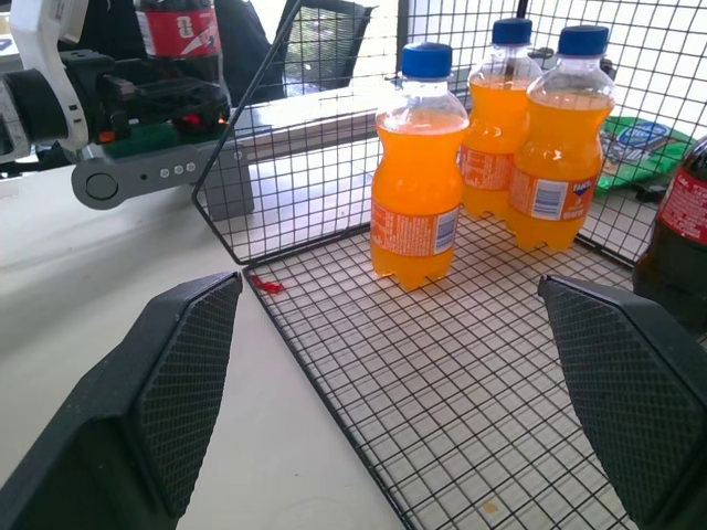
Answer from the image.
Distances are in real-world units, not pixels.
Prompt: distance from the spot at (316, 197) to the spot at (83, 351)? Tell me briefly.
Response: Best guess: 246 mm.

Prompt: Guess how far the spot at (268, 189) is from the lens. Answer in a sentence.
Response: I'd say 450 mm.

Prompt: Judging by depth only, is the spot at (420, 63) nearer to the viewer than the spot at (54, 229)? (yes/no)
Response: Yes

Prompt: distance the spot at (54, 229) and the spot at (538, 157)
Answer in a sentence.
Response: I get 442 mm.

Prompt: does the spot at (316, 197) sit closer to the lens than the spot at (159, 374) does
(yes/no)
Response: No

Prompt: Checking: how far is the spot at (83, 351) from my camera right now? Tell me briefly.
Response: Roughly 284 mm.

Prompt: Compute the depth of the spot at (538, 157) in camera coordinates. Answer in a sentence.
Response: The depth is 316 mm.

